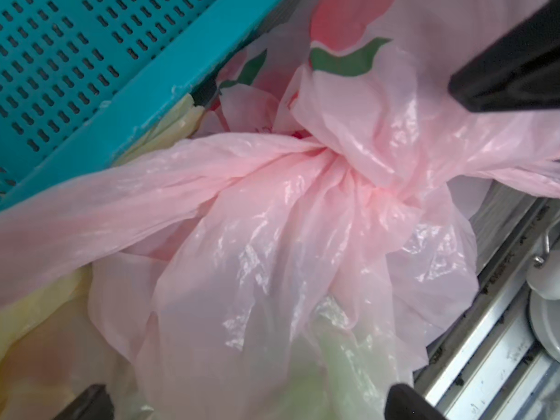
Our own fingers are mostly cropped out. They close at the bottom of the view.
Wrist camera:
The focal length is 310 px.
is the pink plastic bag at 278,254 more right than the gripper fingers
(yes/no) Yes.
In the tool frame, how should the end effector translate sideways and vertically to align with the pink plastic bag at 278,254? Right by 1 cm, up by 3 cm.
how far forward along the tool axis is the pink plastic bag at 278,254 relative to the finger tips 3 cm.
